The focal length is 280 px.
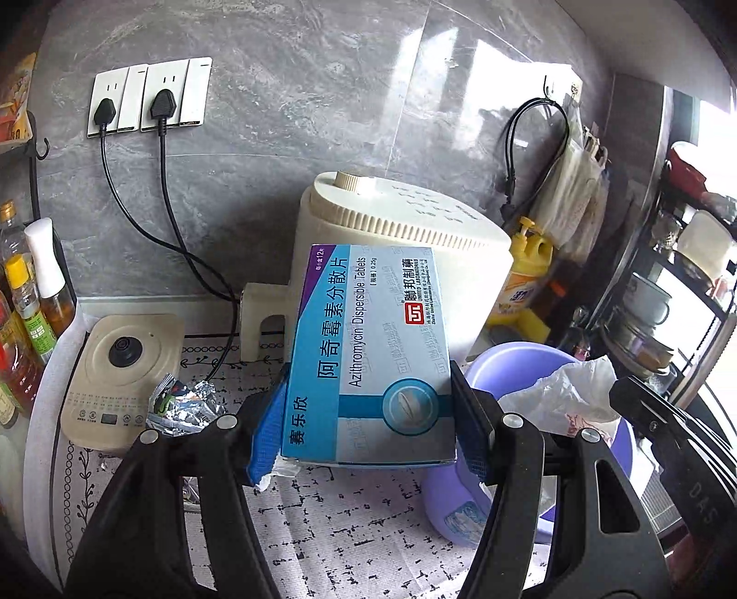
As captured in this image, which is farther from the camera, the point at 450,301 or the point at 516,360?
the point at 516,360

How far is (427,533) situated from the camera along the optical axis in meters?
0.216

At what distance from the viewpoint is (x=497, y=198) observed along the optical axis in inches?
18.68

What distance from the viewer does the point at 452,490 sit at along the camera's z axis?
0.591 feet

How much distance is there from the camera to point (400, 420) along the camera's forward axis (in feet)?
0.305

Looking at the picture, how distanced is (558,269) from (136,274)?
0.878 meters

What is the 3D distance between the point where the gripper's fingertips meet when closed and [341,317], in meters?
0.031

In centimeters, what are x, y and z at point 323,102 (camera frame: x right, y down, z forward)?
(-5.6, -24.4, 29.6)

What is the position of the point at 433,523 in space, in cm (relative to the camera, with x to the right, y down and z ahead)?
(6.7, 23.2, 21.4)

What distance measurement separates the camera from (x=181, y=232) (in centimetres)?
32.0

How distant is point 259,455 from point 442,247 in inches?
6.50

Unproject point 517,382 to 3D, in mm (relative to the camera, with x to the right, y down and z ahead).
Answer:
(158, 93, 261)

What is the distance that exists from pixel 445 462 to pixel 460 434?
0.039 feet

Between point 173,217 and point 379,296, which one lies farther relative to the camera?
point 173,217

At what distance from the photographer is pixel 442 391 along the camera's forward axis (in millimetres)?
99

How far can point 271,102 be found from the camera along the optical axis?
0.274 meters

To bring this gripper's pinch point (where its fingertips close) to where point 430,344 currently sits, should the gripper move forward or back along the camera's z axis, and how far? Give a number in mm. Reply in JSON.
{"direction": "back", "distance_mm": 21}

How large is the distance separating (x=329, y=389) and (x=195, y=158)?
337 millimetres

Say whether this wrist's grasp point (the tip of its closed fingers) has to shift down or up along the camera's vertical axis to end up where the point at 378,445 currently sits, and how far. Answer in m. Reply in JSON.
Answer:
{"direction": "down", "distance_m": 0.017}

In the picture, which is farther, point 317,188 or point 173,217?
point 173,217

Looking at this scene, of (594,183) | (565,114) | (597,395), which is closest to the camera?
(597,395)

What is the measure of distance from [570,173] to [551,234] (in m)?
0.137

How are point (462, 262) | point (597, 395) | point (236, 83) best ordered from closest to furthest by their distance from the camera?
1. point (597, 395)
2. point (462, 262)
3. point (236, 83)

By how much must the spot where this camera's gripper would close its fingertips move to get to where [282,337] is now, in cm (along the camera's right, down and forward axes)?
(-13.3, 3.2, 29.6)

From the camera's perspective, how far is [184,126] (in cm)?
24.6

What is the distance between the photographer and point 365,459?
0.086 meters

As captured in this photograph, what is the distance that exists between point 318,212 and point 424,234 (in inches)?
3.10
